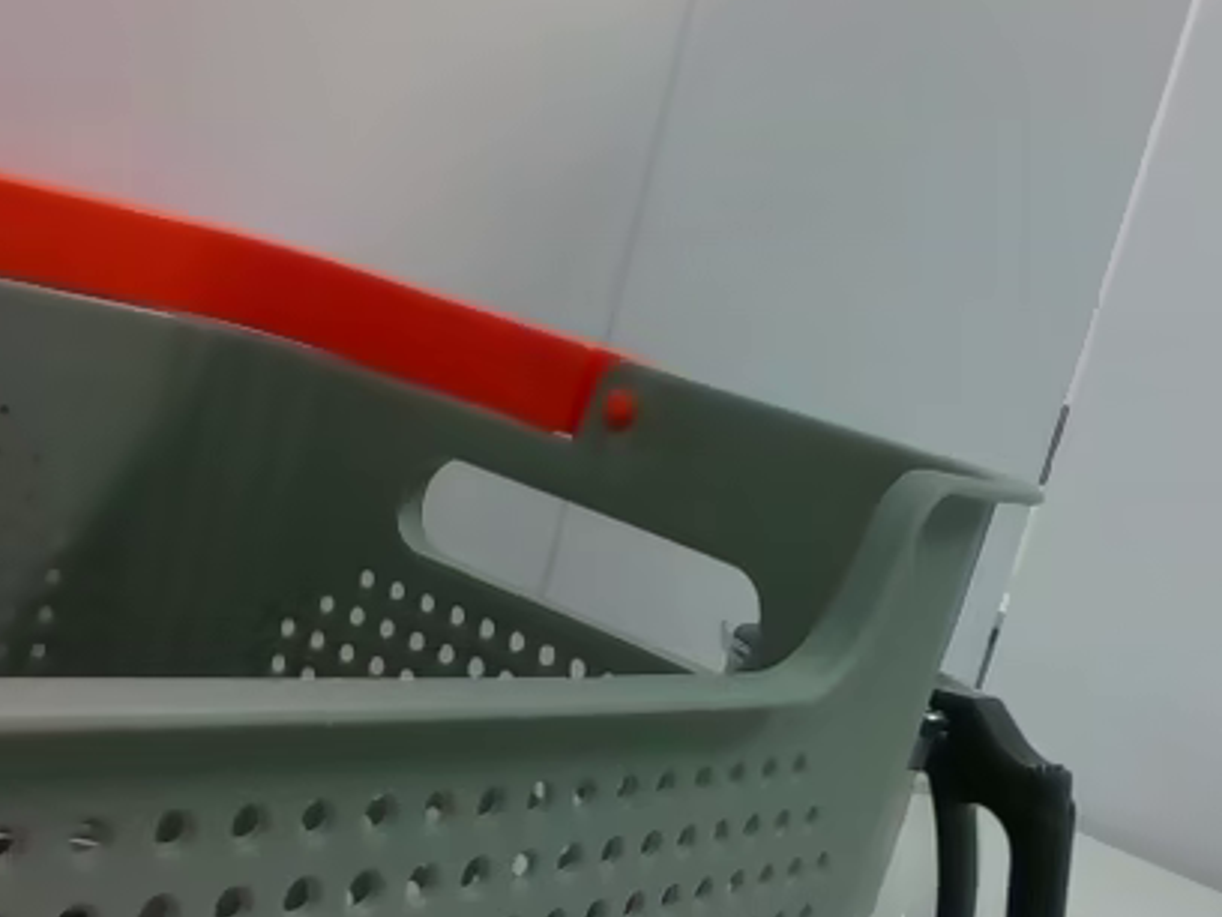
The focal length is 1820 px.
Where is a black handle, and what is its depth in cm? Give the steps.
Pixel: (980, 765)
Endpoints: (942, 880), (1067, 883)
Apparent span = sqrt((1067 - 942)^2 + (883 - 880)^2) = 125 px
Actual span: about 3.8 cm
Distance = focal length * actual span / apparent span = 1820 * 3.8 / 125 = 55.3 cm
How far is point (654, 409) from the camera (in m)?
0.42
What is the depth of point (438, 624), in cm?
46.0
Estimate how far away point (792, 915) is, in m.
0.33
